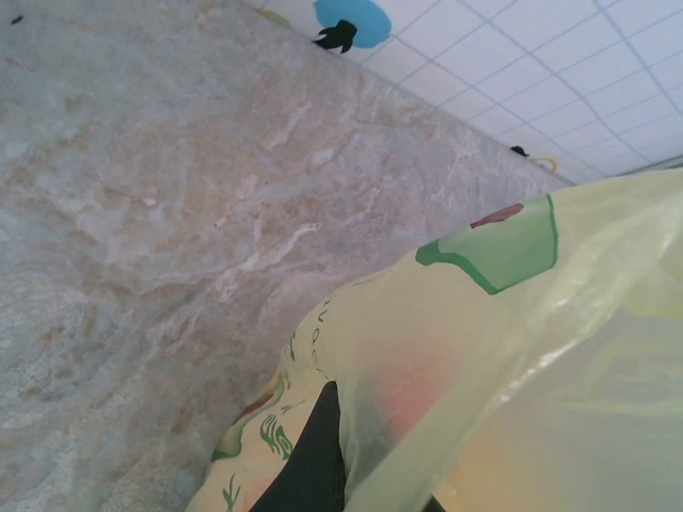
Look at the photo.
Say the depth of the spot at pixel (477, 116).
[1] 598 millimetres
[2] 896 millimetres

[1] 598 millimetres

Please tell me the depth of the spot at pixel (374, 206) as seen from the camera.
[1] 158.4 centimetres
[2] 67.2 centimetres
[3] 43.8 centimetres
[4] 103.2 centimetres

[3] 43.8 centimetres

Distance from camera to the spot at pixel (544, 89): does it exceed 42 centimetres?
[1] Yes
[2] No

[1] Yes

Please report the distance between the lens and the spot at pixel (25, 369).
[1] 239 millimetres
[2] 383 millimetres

[1] 239 millimetres

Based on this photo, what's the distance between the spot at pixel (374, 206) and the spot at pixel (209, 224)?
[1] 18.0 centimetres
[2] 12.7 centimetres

[1] 18.0 centimetres

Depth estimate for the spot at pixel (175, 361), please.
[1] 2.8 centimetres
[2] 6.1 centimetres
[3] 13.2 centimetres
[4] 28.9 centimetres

[4] 28.9 centimetres

